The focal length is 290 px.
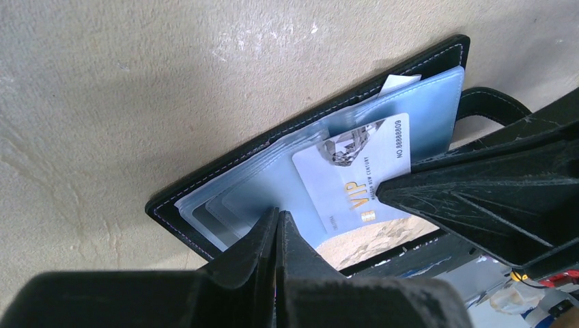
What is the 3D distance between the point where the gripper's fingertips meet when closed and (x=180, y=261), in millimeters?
61

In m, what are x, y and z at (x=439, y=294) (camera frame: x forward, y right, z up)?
(0.032, 0.016, -0.014)

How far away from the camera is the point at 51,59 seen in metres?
0.078

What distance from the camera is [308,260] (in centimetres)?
8.3

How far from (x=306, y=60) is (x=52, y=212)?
109mm

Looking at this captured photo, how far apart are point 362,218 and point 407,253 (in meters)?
0.156

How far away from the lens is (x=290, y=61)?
0.107m

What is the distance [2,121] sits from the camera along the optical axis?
8.2cm

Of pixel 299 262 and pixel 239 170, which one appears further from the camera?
pixel 239 170

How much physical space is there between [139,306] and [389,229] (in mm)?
244

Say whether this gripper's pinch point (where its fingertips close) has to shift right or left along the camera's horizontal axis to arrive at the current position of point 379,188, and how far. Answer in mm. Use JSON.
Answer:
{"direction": "right", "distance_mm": 54}

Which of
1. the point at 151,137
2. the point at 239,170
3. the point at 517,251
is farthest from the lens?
the point at 517,251

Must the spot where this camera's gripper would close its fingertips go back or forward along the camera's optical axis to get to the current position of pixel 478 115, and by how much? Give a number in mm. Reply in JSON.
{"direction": "forward", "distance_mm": 23}

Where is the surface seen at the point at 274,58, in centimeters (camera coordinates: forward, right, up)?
(10.4, -0.7, 3.8)

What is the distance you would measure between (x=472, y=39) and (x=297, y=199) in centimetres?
11.4

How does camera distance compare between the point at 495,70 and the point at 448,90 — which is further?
the point at 495,70

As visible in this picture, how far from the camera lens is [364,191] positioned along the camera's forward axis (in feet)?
0.524

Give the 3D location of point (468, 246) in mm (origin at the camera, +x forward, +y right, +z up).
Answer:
(375, 225, -103)

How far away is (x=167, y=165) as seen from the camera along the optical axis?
0.376ft

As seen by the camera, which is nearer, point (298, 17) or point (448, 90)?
point (298, 17)

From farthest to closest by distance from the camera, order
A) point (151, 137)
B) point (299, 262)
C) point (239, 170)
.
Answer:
point (239, 170) > point (151, 137) > point (299, 262)

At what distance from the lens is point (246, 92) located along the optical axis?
10.8 cm

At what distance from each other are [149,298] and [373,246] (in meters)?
0.253

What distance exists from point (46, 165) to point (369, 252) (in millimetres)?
242

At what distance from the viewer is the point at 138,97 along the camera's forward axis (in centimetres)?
9.3

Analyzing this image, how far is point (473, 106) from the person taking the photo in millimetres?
165

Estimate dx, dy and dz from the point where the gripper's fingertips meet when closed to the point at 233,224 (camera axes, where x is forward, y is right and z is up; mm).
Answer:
(-2, -22, -4)
